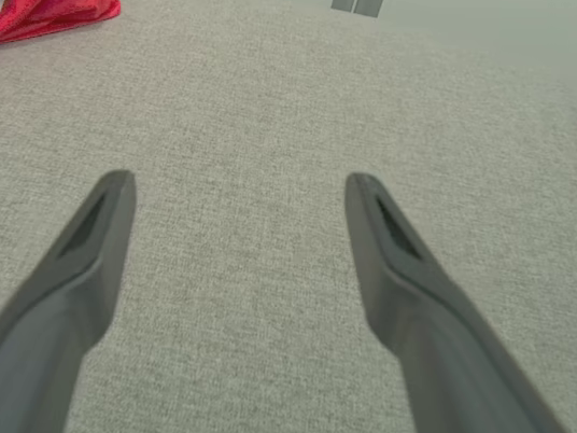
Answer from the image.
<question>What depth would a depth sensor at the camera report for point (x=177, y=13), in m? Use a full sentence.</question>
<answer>Measured from the camera, point (x=177, y=13) is 0.373 m away.</answer>
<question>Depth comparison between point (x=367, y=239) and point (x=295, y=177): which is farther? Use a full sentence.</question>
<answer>Of the two, point (x=367, y=239) and point (x=295, y=177), the farther is point (x=295, y=177).</answer>
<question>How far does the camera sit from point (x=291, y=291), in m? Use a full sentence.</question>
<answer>The image puts point (x=291, y=291) at a depth of 0.219 m.</answer>
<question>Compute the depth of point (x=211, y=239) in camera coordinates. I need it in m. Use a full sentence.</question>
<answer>Seen from the camera, point (x=211, y=239) lies at a depth of 0.226 m.</answer>
